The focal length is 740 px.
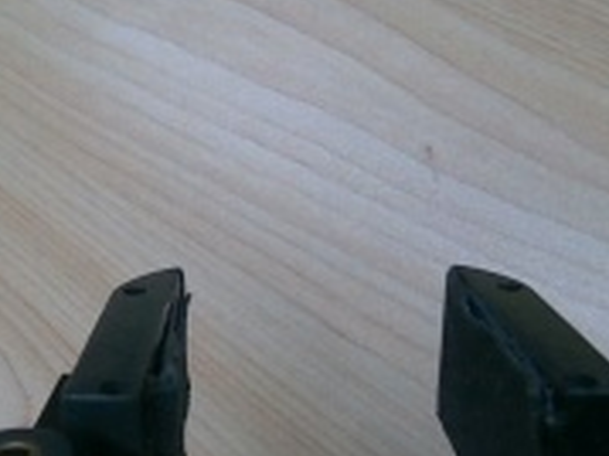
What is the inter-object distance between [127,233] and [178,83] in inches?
1.69

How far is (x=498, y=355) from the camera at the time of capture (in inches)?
3.19

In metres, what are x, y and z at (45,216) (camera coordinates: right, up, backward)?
(-0.063, 0.003, -0.178)

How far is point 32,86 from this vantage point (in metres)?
0.194

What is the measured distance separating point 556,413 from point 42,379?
12.3 cm

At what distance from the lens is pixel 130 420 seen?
69 mm

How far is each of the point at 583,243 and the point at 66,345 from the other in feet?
0.381

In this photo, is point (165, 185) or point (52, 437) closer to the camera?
point (52, 437)

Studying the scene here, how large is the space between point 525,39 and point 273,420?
11.0cm

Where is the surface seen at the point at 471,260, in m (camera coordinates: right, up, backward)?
(0.036, -0.007, -0.164)

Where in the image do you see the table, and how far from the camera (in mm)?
(386, 73), 187 mm

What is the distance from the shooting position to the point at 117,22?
201 mm

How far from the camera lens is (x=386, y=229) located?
169 mm

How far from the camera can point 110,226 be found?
17.5 cm

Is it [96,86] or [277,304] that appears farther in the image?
[96,86]

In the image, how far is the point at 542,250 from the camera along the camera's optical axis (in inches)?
6.46

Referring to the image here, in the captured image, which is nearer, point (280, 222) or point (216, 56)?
point (280, 222)

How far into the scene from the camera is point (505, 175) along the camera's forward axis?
0.565 feet
